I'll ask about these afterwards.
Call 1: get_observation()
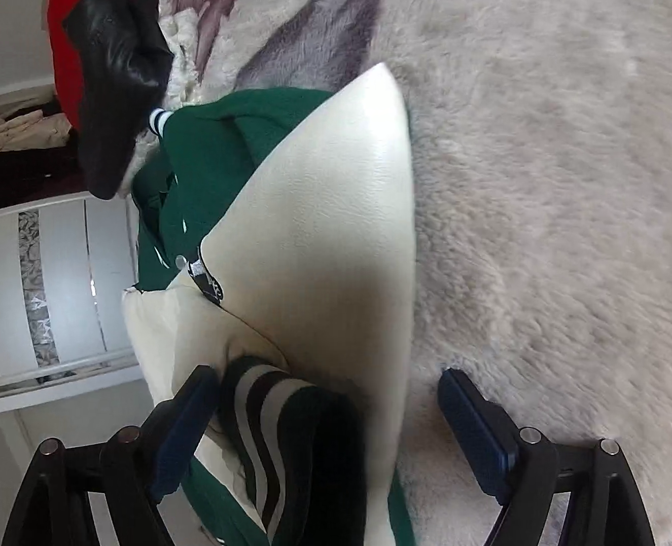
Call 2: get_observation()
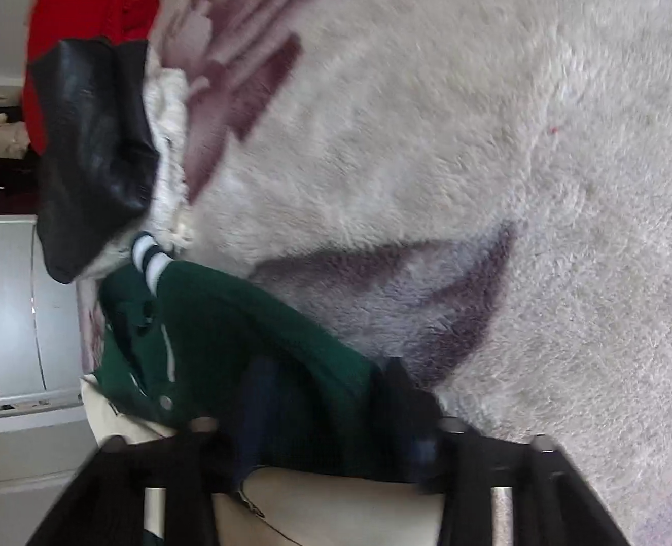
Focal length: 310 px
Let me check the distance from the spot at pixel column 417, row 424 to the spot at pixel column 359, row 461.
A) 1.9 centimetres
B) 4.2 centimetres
B)

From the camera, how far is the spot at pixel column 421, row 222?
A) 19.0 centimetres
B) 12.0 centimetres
B)

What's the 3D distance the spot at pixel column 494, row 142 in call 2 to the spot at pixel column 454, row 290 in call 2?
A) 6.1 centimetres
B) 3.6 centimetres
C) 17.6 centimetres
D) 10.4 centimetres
A)

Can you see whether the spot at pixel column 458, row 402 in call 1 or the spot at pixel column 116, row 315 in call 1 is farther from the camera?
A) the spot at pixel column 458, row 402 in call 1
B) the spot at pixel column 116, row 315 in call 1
B)

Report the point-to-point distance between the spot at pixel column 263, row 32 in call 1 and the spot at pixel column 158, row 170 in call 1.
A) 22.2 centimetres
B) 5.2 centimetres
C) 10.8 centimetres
A)

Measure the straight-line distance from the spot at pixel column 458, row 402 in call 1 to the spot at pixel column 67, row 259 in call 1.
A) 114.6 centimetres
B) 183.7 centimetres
B)

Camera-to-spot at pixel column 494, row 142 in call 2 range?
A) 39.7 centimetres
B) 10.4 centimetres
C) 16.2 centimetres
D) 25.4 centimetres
B)

